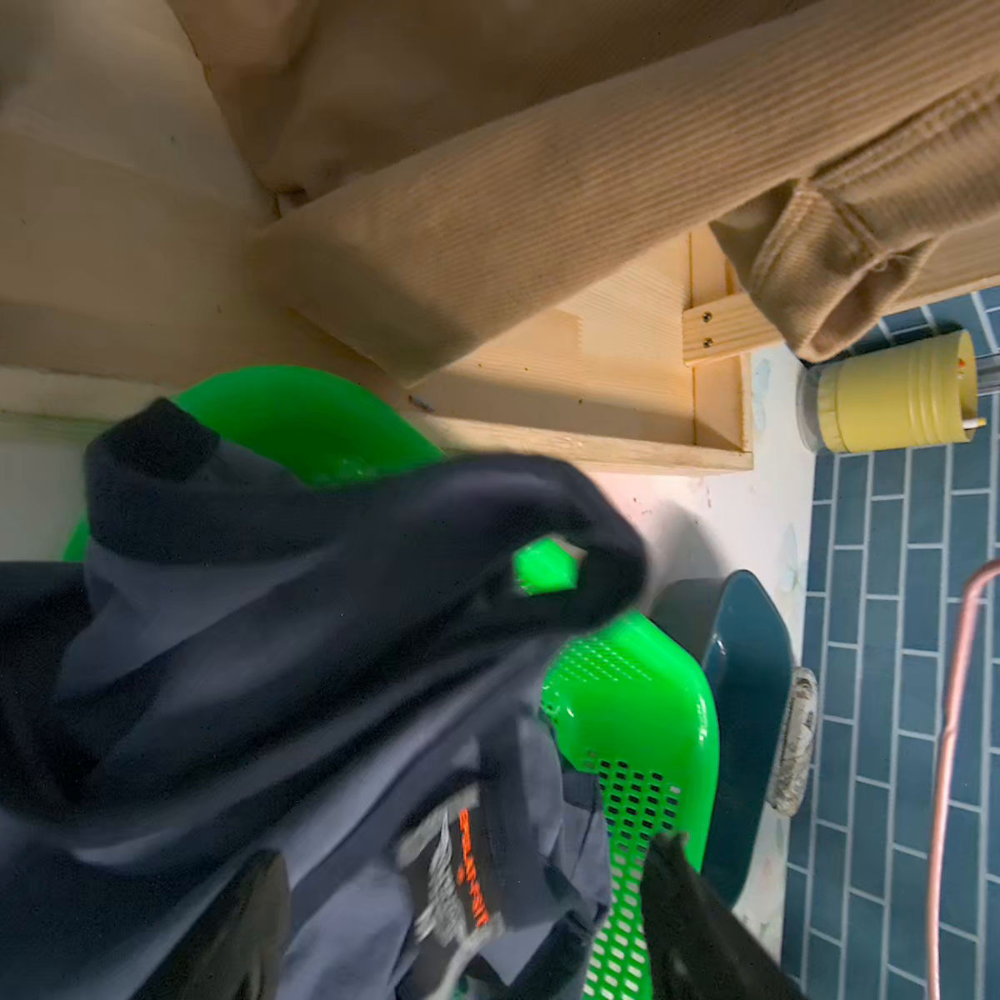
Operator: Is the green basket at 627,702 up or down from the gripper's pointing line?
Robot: It's down.
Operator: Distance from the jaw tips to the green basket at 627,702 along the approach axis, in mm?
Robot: Around 219 mm to go.
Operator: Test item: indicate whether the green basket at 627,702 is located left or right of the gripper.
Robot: From what I can see, right.
